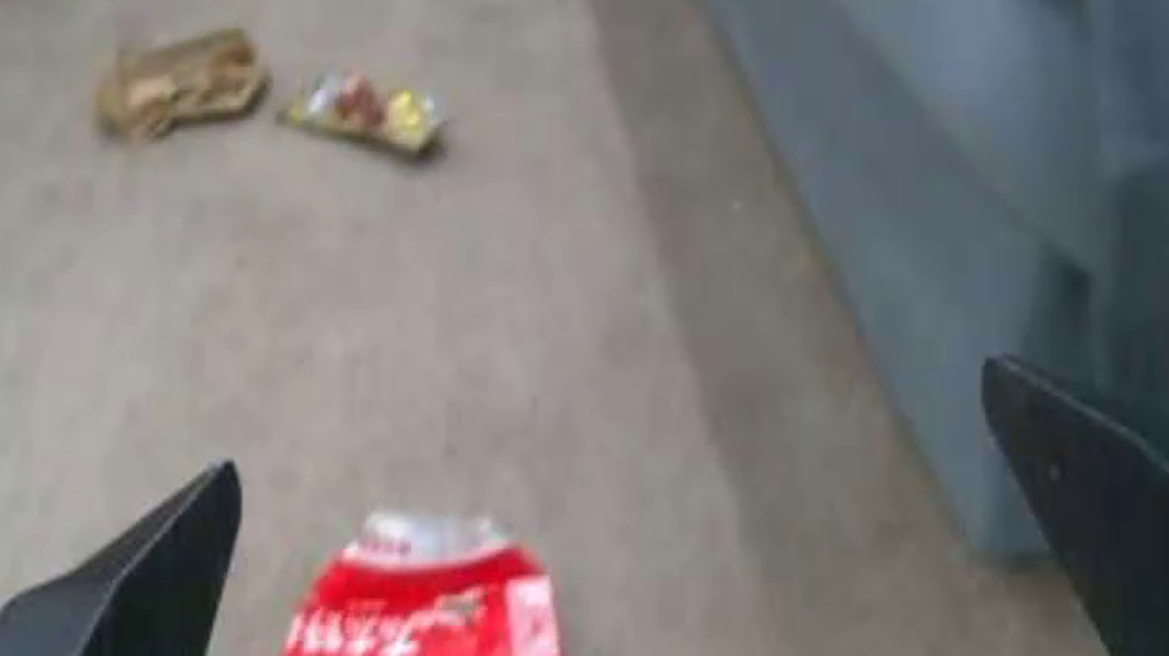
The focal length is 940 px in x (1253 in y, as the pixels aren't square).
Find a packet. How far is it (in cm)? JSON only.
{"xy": [427, 635], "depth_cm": 52.5}
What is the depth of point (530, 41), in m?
1.052
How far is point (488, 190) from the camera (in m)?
0.856
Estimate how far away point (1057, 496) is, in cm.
11.4
